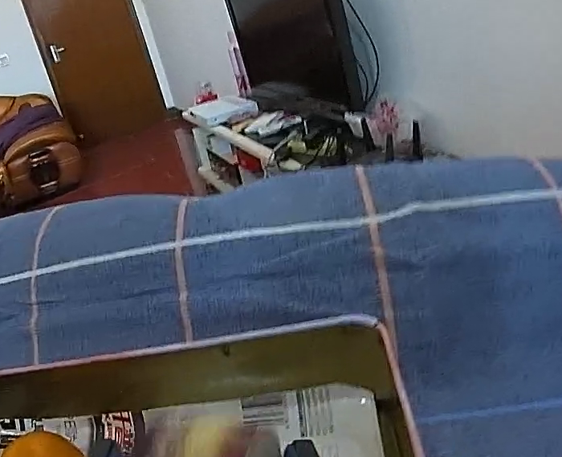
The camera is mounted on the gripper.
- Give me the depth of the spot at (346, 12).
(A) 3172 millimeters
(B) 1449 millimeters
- B
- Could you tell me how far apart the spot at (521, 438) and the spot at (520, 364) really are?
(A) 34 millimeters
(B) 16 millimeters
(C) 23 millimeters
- A
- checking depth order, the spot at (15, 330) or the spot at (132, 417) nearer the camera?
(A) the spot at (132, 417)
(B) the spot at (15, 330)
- A
